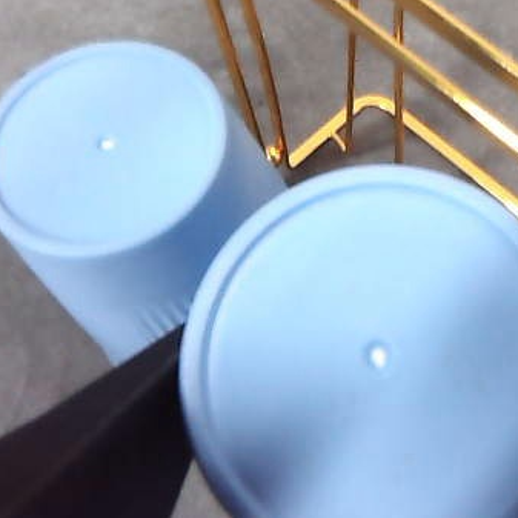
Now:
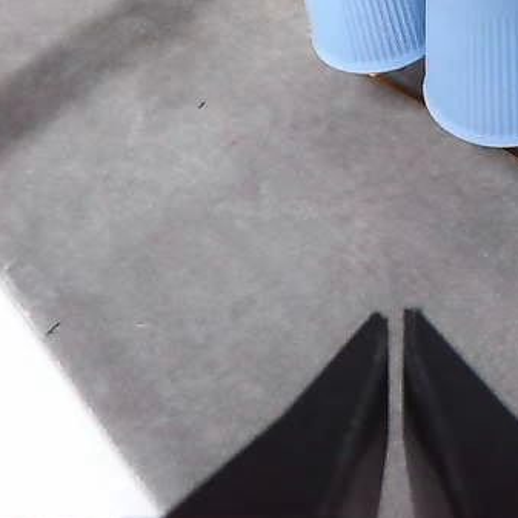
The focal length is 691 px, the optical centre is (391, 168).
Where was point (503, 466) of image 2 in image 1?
on the gripper
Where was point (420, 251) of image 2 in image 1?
out of view
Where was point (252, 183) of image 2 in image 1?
out of view
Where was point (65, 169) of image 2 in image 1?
out of view
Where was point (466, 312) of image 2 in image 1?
out of view
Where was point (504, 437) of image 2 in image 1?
on the gripper
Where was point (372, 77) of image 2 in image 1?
hidden
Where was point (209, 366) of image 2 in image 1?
out of view
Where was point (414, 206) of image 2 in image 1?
out of view
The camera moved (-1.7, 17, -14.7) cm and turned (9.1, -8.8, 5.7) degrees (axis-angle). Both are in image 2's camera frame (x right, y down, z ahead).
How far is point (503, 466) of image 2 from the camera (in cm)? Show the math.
In image 1: it moves with the camera, so can't triangulate
Depth ≈ 7.5 cm
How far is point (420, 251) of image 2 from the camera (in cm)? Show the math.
In image 1: out of view, so can't triangulate
Depth ≈ 35.8 cm
